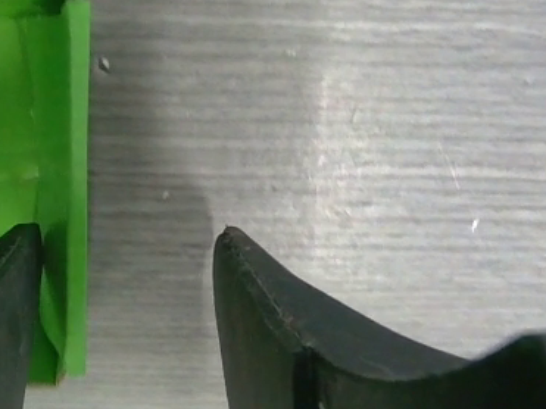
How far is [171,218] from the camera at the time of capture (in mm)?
157

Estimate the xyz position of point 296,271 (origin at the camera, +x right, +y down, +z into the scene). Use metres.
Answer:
(0.005, 0.017, 0.169)

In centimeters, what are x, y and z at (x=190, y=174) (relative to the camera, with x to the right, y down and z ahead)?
(-2.0, -0.7, 15.5)

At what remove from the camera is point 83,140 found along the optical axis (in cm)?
13.5

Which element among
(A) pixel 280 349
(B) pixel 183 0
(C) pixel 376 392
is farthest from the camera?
(B) pixel 183 0

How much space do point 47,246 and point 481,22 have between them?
11.7 cm

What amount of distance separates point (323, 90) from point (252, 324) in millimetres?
73

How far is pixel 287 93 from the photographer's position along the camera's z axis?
0.156m

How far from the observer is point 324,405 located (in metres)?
0.068

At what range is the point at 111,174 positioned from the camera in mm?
150

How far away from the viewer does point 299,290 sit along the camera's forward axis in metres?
0.106

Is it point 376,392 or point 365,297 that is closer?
point 376,392

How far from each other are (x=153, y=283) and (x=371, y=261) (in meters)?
0.056

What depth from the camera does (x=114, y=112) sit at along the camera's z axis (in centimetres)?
14.7

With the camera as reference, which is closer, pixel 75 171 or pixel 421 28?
pixel 75 171

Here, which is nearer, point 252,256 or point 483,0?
point 252,256

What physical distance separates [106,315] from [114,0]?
3.08 inches

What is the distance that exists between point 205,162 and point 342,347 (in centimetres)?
8.3

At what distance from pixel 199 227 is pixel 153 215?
0.039 feet

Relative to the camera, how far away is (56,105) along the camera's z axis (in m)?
0.138

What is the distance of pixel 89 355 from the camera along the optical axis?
161mm

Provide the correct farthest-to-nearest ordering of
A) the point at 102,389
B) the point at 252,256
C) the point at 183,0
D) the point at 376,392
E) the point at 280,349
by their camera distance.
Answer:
the point at 102,389 > the point at 183,0 > the point at 252,256 > the point at 280,349 > the point at 376,392

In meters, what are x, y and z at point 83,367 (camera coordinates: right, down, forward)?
(-0.046, 0.040, 0.153)
